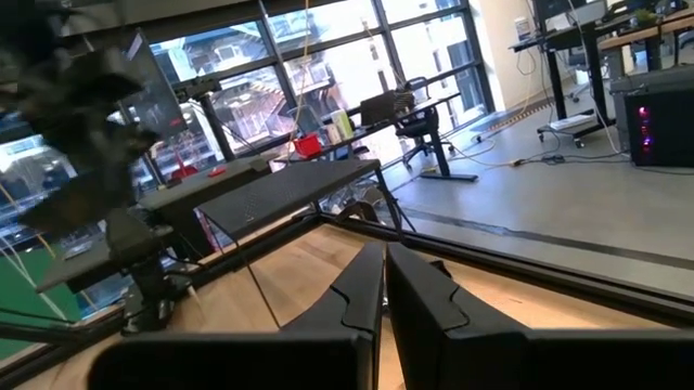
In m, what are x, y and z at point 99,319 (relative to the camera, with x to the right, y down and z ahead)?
(-0.486, 0.236, 0.667)

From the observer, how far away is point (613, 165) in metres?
2.53

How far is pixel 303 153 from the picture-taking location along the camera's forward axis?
2.60m

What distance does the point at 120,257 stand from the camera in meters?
0.62

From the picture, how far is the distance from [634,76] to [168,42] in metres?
3.78

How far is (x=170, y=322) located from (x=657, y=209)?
231.5 centimetres

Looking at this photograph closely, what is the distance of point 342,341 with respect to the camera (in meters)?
0.04

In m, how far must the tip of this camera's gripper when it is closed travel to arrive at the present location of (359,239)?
0.55

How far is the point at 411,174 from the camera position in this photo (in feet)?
12.43

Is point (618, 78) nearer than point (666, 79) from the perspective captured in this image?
No

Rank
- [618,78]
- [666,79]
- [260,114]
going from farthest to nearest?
[260,114], [618,78], [666,79]

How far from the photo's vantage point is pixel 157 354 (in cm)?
3.5

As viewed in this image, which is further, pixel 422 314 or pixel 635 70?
pixel 635 70

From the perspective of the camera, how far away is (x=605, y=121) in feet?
9.97

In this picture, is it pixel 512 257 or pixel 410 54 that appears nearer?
pixel 512 257

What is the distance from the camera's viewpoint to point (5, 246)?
105.96 inches

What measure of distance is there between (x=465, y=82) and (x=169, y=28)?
3.44 meters

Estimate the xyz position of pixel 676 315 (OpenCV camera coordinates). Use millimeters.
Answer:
(258, 96, 280)

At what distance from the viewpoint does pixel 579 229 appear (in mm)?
1943

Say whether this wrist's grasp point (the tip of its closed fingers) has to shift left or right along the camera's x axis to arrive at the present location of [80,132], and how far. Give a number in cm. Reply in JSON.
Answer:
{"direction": "left", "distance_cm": 29.7}

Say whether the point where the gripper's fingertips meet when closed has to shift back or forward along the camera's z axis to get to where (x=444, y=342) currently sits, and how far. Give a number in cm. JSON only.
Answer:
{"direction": "back", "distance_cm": 5.1}

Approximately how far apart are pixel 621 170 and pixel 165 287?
111.34 inches

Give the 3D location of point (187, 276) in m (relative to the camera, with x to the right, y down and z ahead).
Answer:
(-0.336, 0.164, 0.708)

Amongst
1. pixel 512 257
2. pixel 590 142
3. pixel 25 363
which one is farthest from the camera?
pixel 590 142

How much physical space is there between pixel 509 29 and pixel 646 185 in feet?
9.75

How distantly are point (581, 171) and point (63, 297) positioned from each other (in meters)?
3.80

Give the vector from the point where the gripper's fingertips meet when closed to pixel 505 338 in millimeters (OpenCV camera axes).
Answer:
(7, -2, -70)
